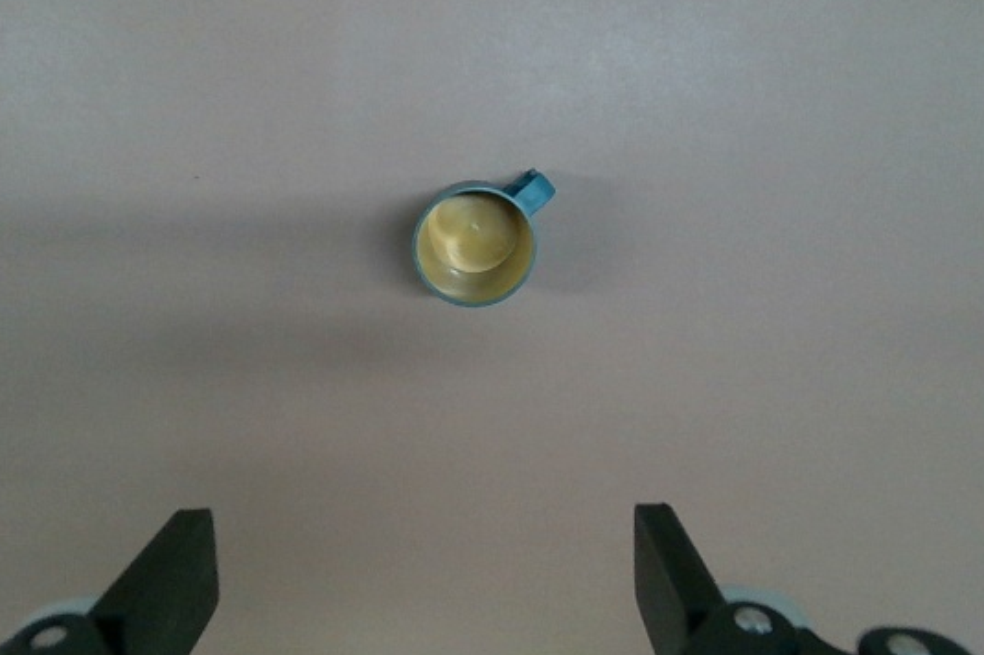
Required end-effector translation to the cup at (477, 232)? 16mm to the right; 31mm up; 407mm forward
